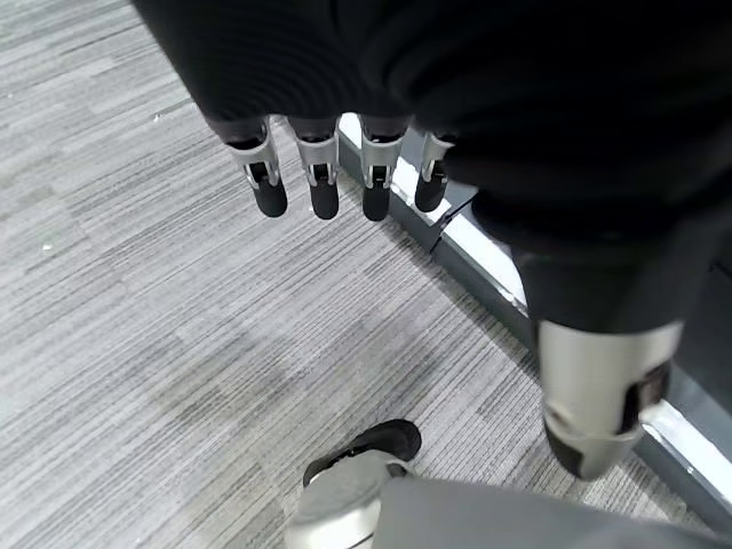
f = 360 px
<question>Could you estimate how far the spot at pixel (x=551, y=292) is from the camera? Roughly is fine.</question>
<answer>6cm</answer>
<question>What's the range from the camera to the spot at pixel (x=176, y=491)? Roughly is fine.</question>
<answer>51cm</answer>
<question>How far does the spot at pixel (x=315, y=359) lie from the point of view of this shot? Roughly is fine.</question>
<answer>61cm</answer>
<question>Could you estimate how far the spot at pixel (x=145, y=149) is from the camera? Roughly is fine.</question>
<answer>74cm</answer>
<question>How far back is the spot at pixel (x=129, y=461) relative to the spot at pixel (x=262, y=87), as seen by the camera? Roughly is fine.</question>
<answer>45cm</answer>
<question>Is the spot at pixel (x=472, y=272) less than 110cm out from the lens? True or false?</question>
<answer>true</answer>
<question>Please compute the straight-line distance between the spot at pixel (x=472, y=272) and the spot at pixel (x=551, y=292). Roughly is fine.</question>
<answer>58cm</answer>
